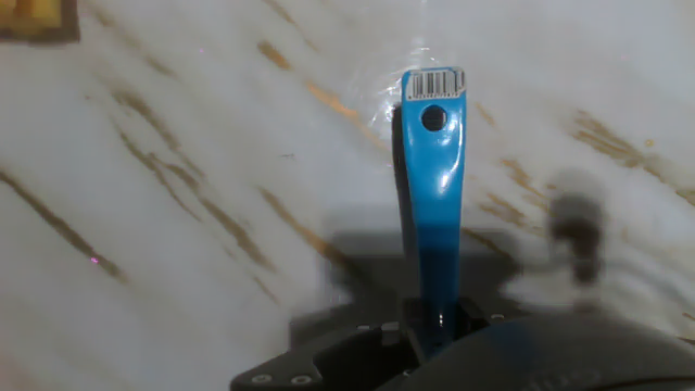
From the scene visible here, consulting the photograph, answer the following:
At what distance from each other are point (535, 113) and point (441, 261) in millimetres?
101

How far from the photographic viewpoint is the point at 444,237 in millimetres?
176

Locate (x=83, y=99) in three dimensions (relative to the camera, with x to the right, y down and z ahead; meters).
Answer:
(-0.137, -0.049, 0.249)

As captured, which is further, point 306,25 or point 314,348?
point 306,25

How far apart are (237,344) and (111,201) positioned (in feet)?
0.31

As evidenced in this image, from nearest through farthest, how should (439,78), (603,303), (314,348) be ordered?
(314,348) < (439,78) < (603,303)

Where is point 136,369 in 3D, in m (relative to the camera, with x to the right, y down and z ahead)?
(-0.109, 0.086, 0.246)

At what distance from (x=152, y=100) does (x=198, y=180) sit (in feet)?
0.15

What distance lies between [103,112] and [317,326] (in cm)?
15.1

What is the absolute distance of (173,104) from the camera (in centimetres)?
24.6

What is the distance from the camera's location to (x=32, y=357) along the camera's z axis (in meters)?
0.25

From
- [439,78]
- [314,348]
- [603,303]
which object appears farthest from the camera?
[603,303]

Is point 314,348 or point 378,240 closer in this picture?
point 314,348

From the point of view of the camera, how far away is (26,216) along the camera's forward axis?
0.25 metres

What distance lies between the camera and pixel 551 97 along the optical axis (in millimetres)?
233

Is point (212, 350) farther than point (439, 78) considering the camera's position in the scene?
Yes

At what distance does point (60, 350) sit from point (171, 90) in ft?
0.47

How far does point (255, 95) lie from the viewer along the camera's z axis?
0.798 feet

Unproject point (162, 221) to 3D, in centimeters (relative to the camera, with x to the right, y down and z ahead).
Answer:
(-9.6, 1.2, 24.6)

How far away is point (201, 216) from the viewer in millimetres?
244

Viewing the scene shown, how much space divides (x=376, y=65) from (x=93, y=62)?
0.14 meters

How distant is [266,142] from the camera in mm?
242

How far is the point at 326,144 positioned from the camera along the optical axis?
240 mm
